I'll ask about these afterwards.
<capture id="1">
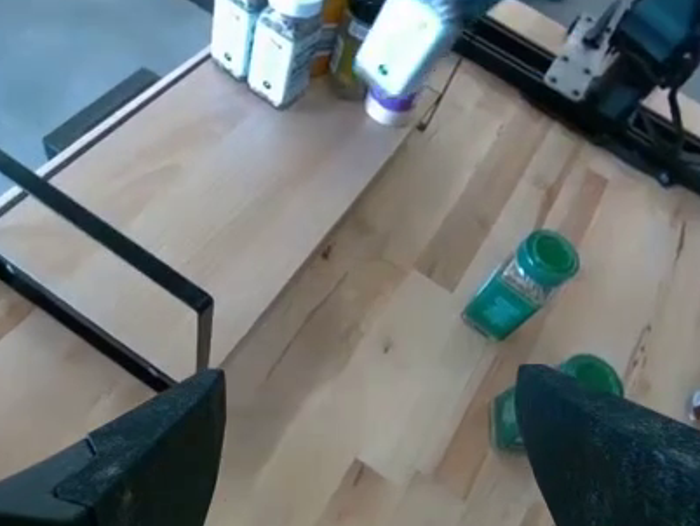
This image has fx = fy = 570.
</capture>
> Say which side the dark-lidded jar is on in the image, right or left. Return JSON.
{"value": "left"}
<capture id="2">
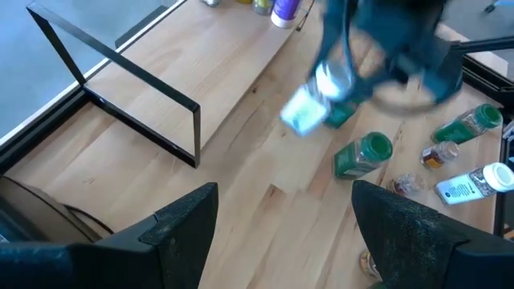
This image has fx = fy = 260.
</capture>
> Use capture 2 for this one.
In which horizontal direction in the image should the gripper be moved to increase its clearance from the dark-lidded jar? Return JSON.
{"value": "left"}
